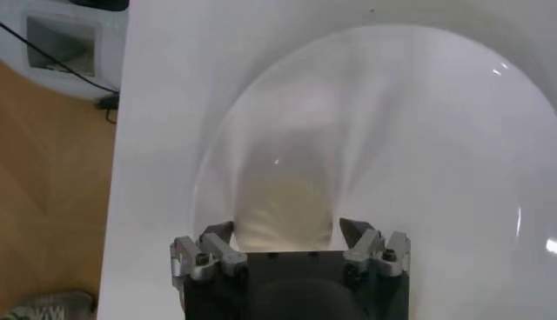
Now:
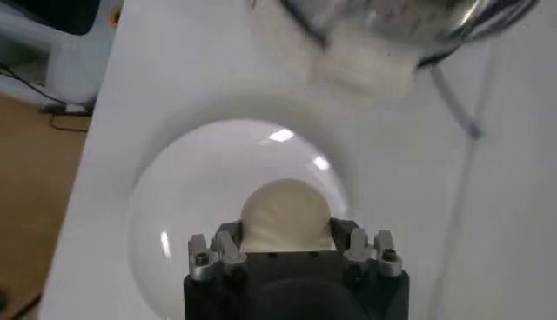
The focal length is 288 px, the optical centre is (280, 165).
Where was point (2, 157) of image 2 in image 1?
[72, 160]
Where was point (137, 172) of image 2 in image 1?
[199, 144]
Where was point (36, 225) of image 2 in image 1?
hidden
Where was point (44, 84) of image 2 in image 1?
[94, 74]
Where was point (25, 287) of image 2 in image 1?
hidden
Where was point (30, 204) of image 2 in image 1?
[102, 205]
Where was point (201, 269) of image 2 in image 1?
on the gripper
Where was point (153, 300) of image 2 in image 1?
out of view
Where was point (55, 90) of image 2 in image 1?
[103, 79]
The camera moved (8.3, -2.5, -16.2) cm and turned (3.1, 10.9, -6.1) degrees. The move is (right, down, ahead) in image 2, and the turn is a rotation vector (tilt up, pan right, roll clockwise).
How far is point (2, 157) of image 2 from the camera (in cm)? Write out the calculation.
Match in image 1: (72, 160)
Lens distortion: small
Corrected for the turn = (72, 160) rotated by (-3.1, -10.9, 6.1) degrees = (-24, 147)
Shift in x = -24 - 2 = -26 px
Pixels from centre = -24 - 280 = -304 px
Depth = (focal length × move right - pixels from centre × move ahead) / shift = (288 × 8.3 - (-304) × (-16.2)) / (-26) = (2390.4 - 4924.8) / (-26) = -2534.4 / (-26) = 97.5 cm
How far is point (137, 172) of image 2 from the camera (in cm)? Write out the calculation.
Match in image 1: (199, 144)
Lens distortion: small
Corrected for the turn = (199, 144) rotated by (-3.1, -10.9, 6.1) degrees = (138, 146)
Shift in y = 146 - 172 = -26 px
Pixels from centre = 146 - 165 = -19 px
Depth = (focal length × move down - pixels from centre × move ahead) / shift = (288 × (-2.5) - (-19) × (-16.2)) / (-26) = (-720 - 307.8) / (-26) = -1027.8 / (-26) = 39.5 cm
